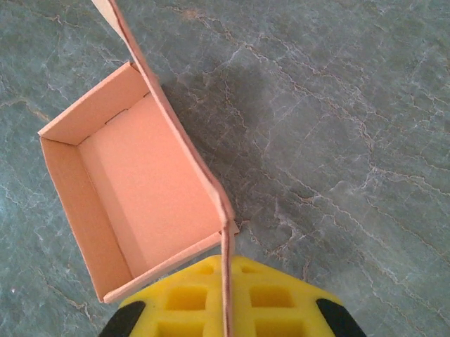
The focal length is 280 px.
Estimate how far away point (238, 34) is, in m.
0.237
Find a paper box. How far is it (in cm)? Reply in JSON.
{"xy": [145, 206], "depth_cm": 23.4}
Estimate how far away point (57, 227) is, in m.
0.256
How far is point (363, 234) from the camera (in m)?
0.195
